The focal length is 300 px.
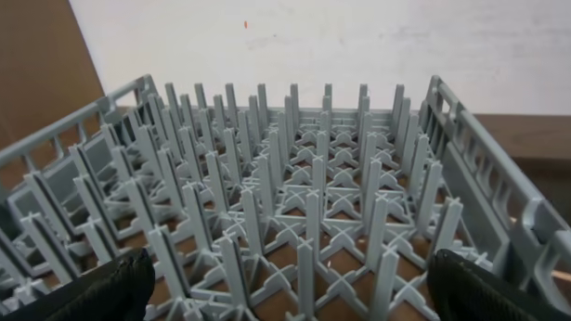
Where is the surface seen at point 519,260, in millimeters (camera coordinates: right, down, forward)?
(170, 72, 216)

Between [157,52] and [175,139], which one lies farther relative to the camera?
[157,52]

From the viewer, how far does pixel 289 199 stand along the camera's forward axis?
345 millimetres

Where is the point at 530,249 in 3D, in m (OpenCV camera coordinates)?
(0.168, 0.061, 0.204)

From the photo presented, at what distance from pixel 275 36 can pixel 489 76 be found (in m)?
0.396

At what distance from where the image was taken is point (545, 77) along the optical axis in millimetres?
525

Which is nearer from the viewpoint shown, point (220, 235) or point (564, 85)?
point (220, 235)

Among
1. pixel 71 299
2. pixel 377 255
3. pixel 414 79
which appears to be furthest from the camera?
pixel 414 79

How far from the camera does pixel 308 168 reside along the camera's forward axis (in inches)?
15.50

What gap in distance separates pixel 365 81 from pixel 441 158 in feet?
0.795

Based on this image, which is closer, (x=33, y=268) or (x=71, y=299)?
(x=71, y=299)

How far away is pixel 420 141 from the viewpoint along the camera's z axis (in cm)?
31.7

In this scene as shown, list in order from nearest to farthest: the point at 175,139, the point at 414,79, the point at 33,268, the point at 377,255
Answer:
1. the point at 377,255
2. the point at 33,268
3. the point at 175,139
4. the point at 414,79

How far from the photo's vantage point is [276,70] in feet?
1.933

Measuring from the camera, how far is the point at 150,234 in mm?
215

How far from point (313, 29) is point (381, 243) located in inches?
16.68

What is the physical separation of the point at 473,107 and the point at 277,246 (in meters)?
0.496

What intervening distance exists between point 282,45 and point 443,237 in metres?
0.447

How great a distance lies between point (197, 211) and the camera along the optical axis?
0.270m

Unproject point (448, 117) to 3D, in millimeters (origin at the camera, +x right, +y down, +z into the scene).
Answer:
(205, -54, 376)

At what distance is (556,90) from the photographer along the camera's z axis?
533 mm

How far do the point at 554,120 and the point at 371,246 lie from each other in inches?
20.29

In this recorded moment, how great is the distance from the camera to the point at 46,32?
0.537 metres
